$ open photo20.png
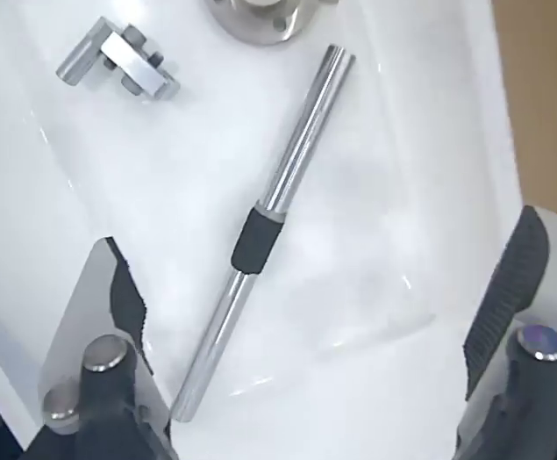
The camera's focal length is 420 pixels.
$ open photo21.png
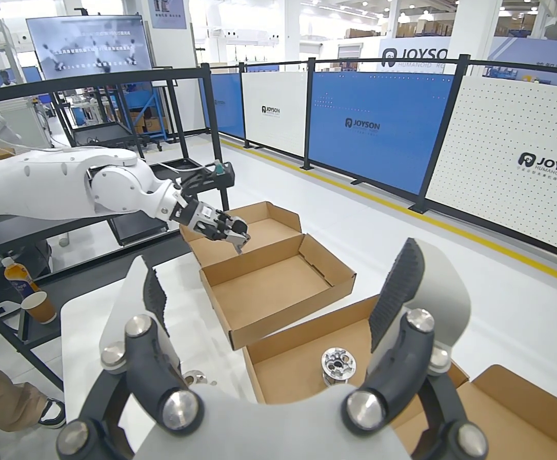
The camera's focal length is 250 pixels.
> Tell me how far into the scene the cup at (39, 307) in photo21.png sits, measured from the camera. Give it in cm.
Maybe 61 cm.
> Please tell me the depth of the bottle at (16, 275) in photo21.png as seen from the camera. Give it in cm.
78 cm.
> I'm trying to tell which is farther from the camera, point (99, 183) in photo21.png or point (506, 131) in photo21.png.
point (506, 131) in photo21.png
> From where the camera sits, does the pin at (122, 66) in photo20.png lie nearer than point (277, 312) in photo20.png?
Yes.
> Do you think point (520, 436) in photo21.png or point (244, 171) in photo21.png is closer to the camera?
Closer: point (520, 436) in photo21.png
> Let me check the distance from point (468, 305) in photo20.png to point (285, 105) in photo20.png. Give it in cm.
I get 16 cm.
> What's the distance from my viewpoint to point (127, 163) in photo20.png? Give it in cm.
Around 23 cm.
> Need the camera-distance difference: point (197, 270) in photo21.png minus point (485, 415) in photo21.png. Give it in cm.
37 cm farther.
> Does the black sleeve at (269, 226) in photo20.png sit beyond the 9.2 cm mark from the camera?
Yes.
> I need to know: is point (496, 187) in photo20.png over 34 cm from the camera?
No.
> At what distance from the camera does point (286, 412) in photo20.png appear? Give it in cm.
Point (286, 412) in photo20.png sits about 27 cm away.
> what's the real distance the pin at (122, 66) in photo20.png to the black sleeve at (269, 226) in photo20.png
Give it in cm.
Close to 10 cm.
